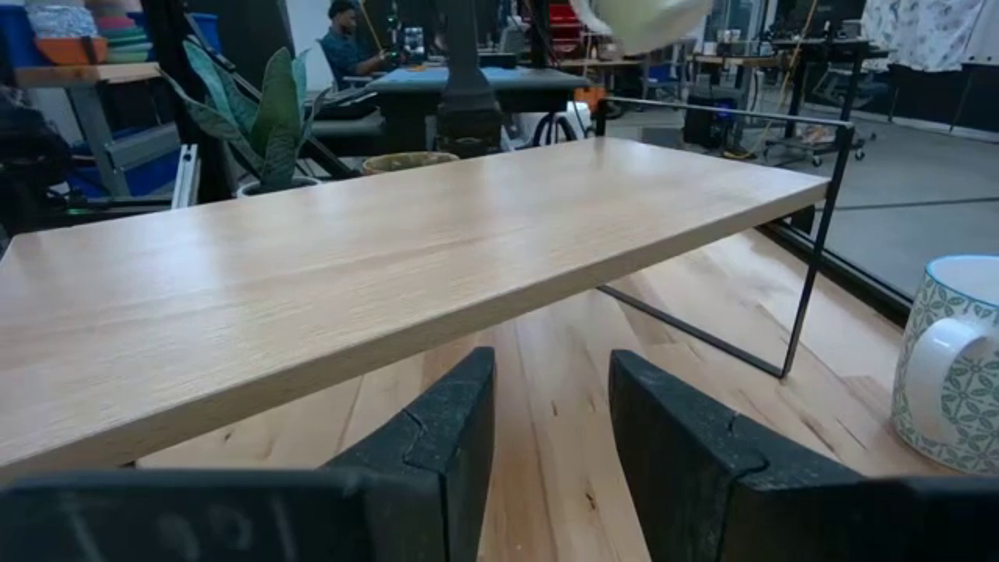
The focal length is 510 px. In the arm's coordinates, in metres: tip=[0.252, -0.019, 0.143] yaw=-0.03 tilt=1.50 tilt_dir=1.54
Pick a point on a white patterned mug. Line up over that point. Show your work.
White patterned mug: pixel (945, 397)
Where the gripper would land: (549, 473)
Gap right in the picture ≈ 0.239 m
Gap up in the picture ≈ 0.141 m
Picture right, in the arm's axes = (cos(yaw), sin(yaw)) = (cos(-0.03), sin(-0.03)) = (1.000, -0.030)
Picture up, in the arm's axes = (-sin(yaw), cos(yaw)) = (0.030, 1.000)
Move = gap right × picture right + gap up × picture up = 0.239 × (1.000, -0.030) + 0.141 × (0.030, 1.000) = (0.243, 0.134) m
New position = tip + move = (0.252, -0.019) + (0.243, 0.134) = (0.495, 0.115) m
Distance to move = √(0.243² + 0.134²) = 0.277 m
Already lined up (within 0.02 m)? 0.277 ≥ 0.02, so no
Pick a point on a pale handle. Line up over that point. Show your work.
Pale handle: pixel (948, 336)
Where the gripper would land: (549, 473)
Gap right in the picture ≈ 0.237 m
Gap up in the picture ≈ 0.151 m
Picture right, in the arm's axes = (cos(yaw), sin(yaw)) = (cos(-0.03), sin(-0.03)) = (1.000, -0.030)
Picture up, in the arm's axes = (-sin(yaw), cos(yaw)) = (0.030, 1.000)
Move = gap right × picture right + gap up × picture up = 0.237 × (1.000, -0.030) + 0.151 × (0.030, 1.000) = (0.242, 0.144) m
New position = tip + move = (0.252, -0.019) + (0.242, 0.144) = (0.494, 0.125) m
Distance to move = √(0.242² + 0.144²) = 0.282 m
Already lined up (within 0.02 m)? 0.282 ≥ 0.02, so no
